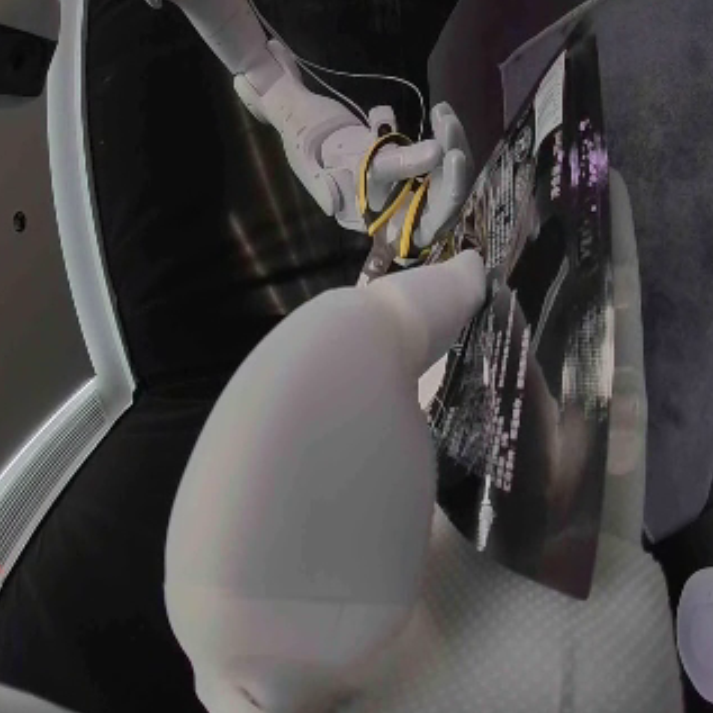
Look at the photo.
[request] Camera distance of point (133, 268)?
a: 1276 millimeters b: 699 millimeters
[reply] a
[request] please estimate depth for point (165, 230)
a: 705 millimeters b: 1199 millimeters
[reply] b
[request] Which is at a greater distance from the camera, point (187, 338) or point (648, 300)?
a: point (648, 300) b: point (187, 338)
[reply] b
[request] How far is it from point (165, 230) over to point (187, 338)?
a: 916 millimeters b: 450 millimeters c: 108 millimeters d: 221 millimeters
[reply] b
